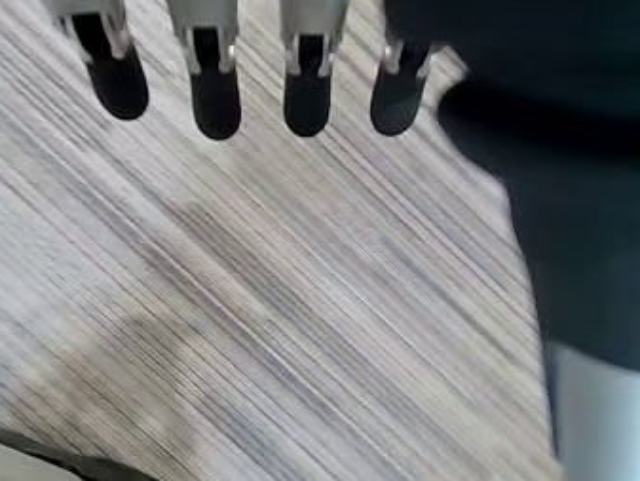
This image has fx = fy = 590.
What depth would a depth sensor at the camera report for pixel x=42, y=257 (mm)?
About 560 millimetres.
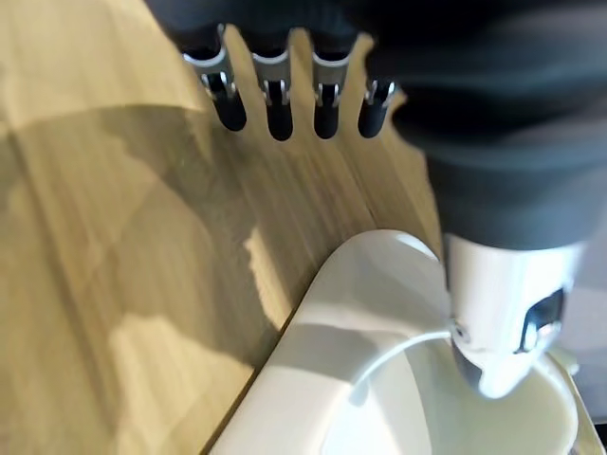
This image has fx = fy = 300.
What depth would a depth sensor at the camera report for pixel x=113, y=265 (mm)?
About 128 millimetres.
